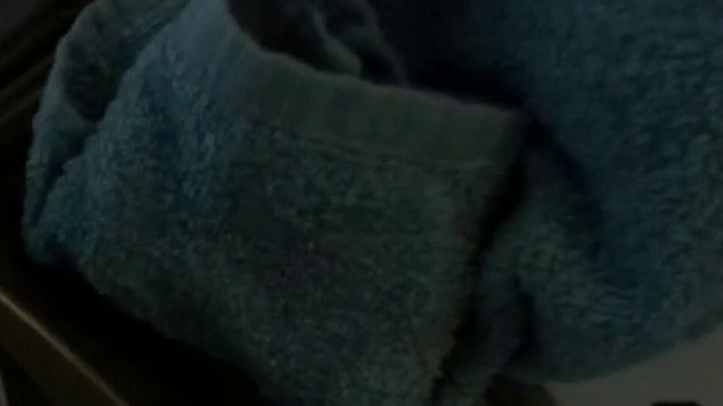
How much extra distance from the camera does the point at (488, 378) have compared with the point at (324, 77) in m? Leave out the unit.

0.039

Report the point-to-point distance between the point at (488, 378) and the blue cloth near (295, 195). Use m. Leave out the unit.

0.066

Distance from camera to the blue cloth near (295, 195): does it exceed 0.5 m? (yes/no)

no

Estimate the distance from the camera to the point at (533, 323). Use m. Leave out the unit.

0.234

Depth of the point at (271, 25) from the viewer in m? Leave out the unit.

0.214

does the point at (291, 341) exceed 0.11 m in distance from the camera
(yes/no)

yes

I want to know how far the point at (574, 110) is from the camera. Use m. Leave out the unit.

0.211

